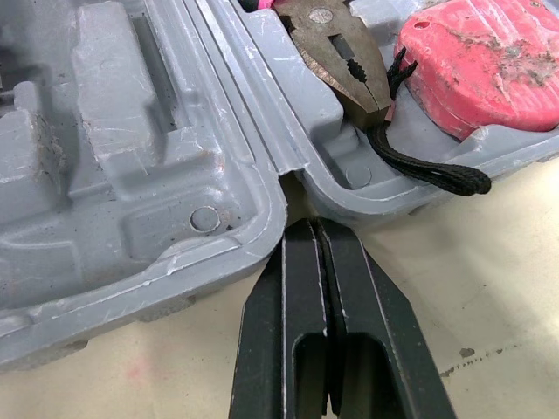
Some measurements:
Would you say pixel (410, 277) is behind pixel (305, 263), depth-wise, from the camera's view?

Yes

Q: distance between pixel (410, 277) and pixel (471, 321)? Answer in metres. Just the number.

0.022

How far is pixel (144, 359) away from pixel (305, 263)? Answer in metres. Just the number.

0.058

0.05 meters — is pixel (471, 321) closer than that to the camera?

No

